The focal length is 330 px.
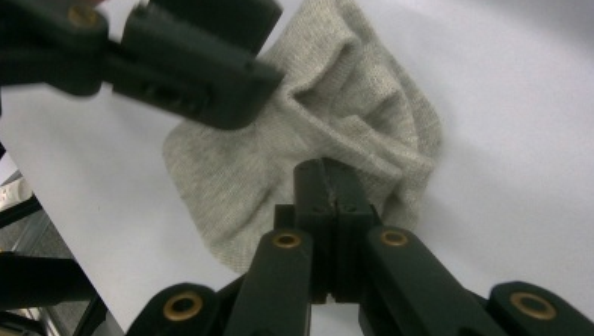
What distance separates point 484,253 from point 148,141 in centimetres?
15.6

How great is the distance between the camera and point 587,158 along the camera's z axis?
0.10 meters

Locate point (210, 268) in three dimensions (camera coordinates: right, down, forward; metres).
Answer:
(-0.037, 0.043, 0.142)

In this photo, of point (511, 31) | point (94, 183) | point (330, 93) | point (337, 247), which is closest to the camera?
point (337, 247)

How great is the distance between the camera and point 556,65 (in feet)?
0.35

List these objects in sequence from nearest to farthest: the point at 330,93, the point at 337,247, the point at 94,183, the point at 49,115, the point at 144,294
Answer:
the point at 337,247, the point at 330,93, the point at 144,294, the point at 94,183, the point at 49,115

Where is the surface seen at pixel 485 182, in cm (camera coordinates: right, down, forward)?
(6.2, 0.5, 10.9)

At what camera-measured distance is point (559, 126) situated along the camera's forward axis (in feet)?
0.34

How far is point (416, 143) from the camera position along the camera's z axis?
0.09 m

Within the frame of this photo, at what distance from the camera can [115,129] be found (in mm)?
179

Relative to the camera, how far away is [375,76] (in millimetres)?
92

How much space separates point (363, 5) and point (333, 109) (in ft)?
0.22

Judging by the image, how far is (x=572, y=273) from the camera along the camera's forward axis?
0.10m

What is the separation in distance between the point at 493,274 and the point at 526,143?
0.141ft

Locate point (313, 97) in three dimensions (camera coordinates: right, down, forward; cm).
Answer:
(0.5, -2.0, 9.2)

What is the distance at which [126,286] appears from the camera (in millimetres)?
158

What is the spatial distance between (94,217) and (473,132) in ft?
0.61

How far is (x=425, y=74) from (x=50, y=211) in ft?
0.70

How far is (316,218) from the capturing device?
0.232 ft

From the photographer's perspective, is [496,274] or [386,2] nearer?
[496,274]

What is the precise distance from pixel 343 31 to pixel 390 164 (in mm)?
37

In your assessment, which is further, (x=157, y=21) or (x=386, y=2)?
(x=386, y=2)

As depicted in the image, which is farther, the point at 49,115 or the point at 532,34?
the point at 49,115
